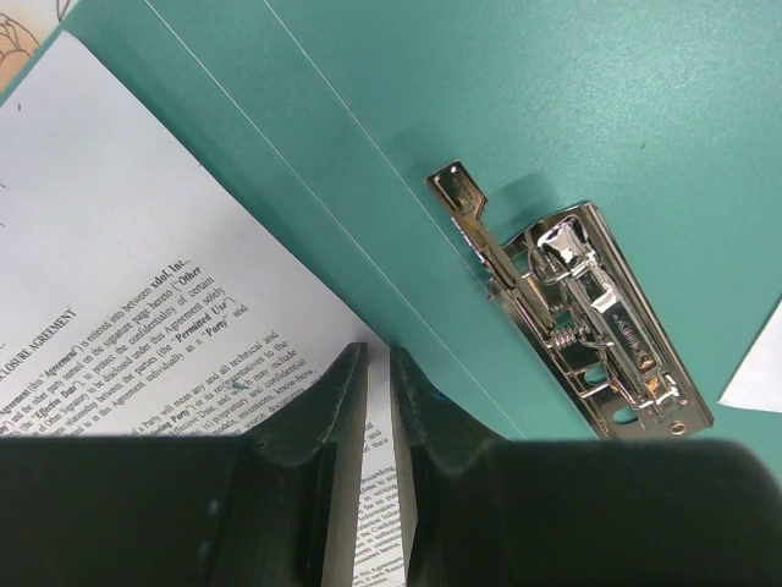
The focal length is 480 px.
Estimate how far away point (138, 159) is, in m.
0.12
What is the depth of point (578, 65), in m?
0.11
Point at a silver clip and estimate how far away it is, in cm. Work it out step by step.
Position in the image: (577, 302)
Edge pixels: (520, 330), (628, 266)
Apparent size = sqrt((628 - 520)^2 + (330 - 266)^2) = 126 px
Real size ≈ 3.3 cm
Distance from the camera = focal length * real size / apparent size = 480 * 3.3 / 126 = 12.6 cm
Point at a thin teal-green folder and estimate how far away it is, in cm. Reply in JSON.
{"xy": [639, 109], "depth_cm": 11.2}
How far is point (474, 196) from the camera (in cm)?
11.9
